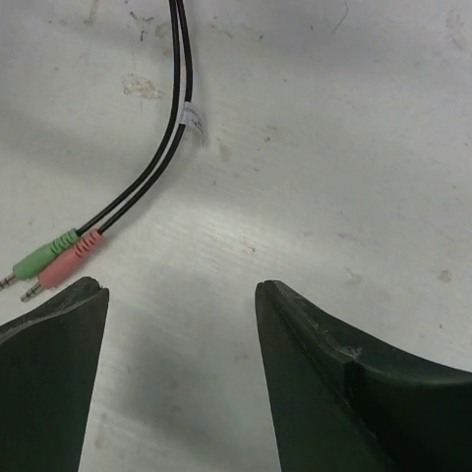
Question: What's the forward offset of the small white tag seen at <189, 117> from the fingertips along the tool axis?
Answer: 0.09 metres

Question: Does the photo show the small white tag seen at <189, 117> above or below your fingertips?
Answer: above

